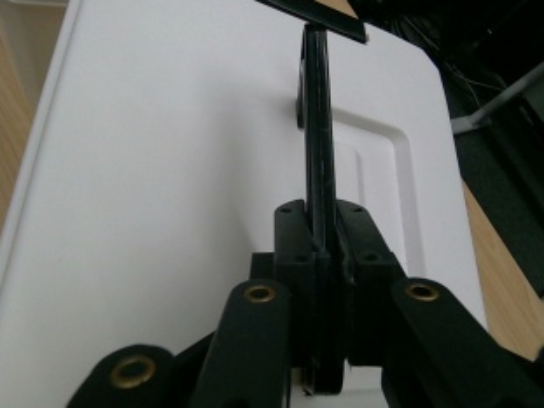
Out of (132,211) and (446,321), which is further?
(132,211)

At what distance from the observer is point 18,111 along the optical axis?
0.920 ft

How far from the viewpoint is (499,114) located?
5.469 ft

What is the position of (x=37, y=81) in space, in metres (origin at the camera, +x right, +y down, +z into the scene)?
(-0.146, -0.077, 0.242)

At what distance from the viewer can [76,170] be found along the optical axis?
0.125 metres

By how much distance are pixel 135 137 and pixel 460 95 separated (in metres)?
1.858

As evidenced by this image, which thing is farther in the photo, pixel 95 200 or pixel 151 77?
pixel 151 77

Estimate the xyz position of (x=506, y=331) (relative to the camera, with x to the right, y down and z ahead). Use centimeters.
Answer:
(23.8, 13.0, 37.5)

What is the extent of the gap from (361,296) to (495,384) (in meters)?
0.031

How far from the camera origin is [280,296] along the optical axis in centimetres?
7.0

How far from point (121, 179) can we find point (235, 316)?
88mm

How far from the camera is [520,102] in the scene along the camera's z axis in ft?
4.925

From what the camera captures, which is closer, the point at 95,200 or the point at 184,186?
the point at 95,200

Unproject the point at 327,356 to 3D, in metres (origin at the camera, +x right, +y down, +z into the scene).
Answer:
(0.013, 0.034, 0.085)

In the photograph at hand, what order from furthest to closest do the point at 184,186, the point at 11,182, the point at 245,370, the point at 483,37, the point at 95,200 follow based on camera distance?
the point at 483,37 → the point at 11,182 → the point at 184,186 → the point at 95,200 → the point at 245,370

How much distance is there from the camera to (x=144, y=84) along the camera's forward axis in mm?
165

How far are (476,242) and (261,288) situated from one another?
0.404 m

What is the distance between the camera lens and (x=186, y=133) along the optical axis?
0.165 meters

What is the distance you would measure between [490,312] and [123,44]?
1.307 ft

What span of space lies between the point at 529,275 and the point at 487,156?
51.7 cm

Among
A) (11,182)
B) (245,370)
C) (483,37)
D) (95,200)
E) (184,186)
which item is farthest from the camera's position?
(483,37)

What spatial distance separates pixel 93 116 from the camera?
0.465ft

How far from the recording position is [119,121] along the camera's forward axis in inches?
5.85
